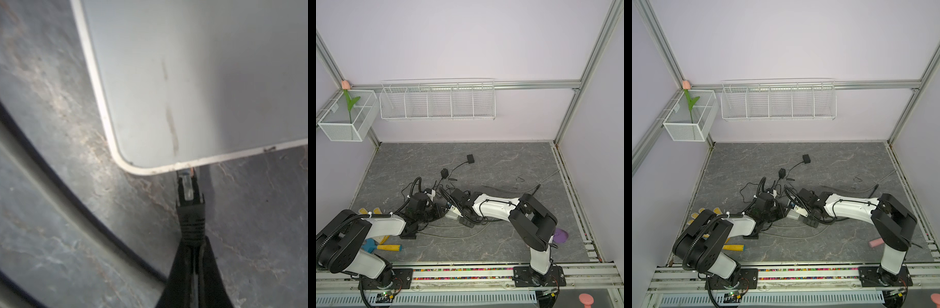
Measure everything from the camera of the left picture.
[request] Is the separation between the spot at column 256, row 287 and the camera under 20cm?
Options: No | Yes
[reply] Yes
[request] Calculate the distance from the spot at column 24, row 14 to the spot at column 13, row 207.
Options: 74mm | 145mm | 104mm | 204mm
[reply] 74mm
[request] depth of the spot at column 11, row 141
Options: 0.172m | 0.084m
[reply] 0.084m
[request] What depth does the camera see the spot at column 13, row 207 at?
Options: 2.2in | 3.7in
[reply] 3.7in
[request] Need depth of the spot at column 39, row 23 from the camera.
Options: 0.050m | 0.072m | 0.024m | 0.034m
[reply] 0.072m
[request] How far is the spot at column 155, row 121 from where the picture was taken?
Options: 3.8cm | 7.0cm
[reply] 7.0cm
